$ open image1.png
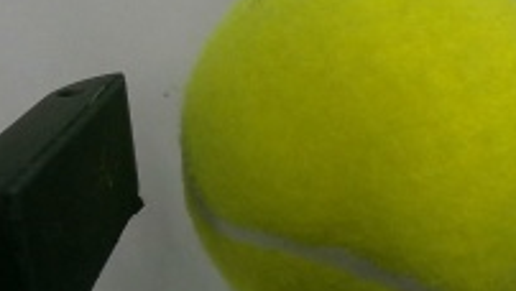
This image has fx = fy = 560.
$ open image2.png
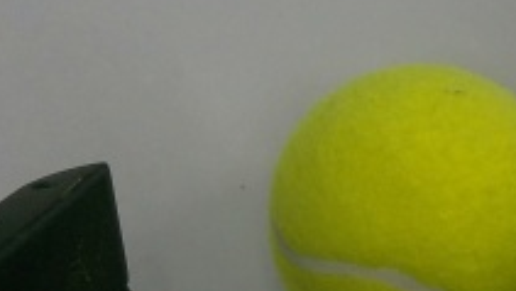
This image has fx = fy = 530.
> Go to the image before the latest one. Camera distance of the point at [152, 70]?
5 in
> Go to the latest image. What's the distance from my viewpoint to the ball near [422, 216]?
3 in
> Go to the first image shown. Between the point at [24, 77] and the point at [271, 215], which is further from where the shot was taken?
the point at [24, 77]
